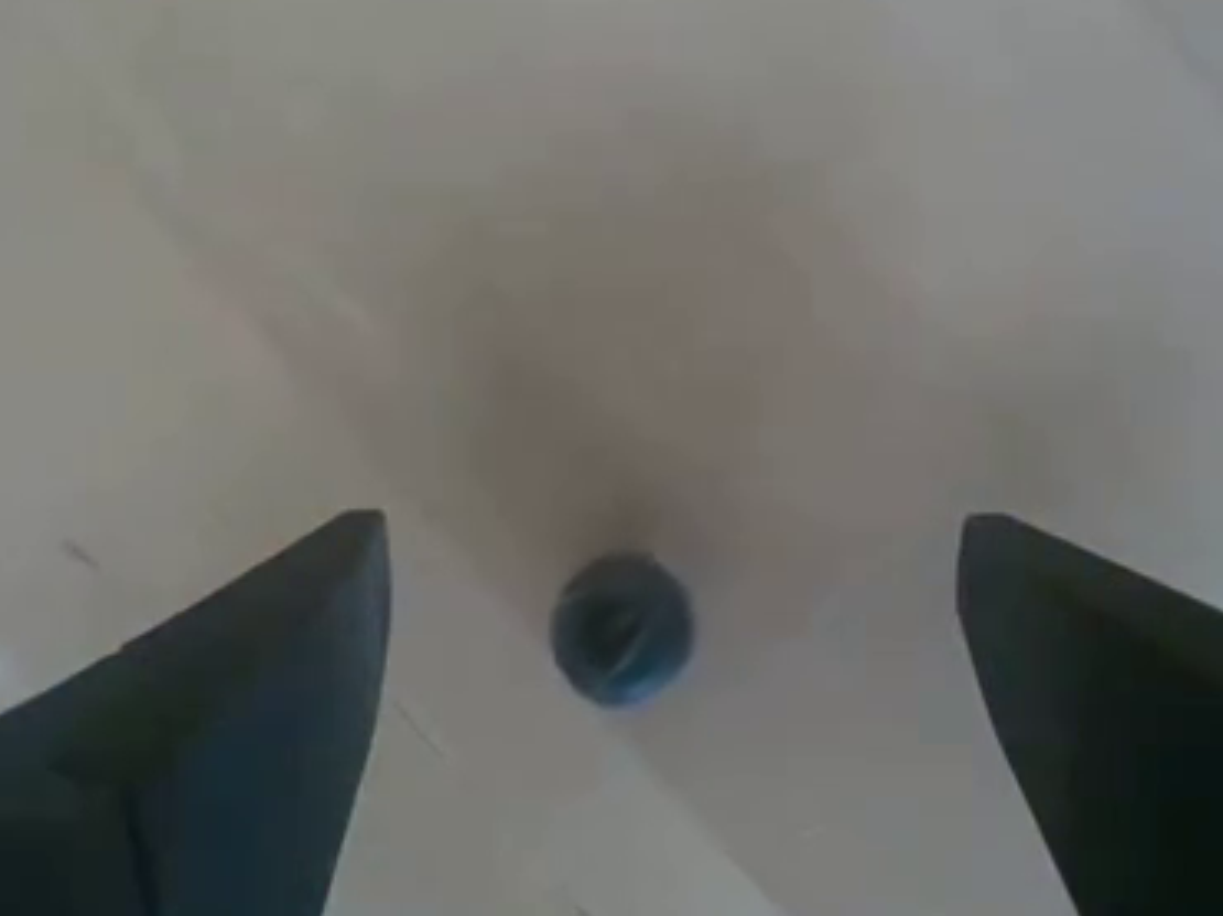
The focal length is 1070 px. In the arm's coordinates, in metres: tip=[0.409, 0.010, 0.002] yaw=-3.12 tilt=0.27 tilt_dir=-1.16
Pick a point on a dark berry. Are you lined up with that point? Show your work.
Dark berry: at (626, 629)
Where the gripper would land: (703, 555)
Gap right in the image ≈ -0.007 m
Gap up in the image ≈ -0.008 m
Image right, in the arm's axes = (cos(yaw), sin(yaw)) = (cos(-3.12), sin(-3.12)) = (-1.000, -0.022)
Image up, in the arm's axes = (-sin(yaw), cos(yaw)) = (0.022, -1.000)
Move = gap right × image right + gap up × image up = -0.007 × (-1.000, -0.022) + (-0.008) × (0.022, -1.000) = (0.007, 0.008) m
New position = tip + move = (0.409, 0.010) + (0.007, 0.008) = (0.416, 0.018) m
Length of the move = √(0.007² + 0.008²) = 0.011 m
Lined up (within 0.02 m)? 0.011 < 0.02, so yes
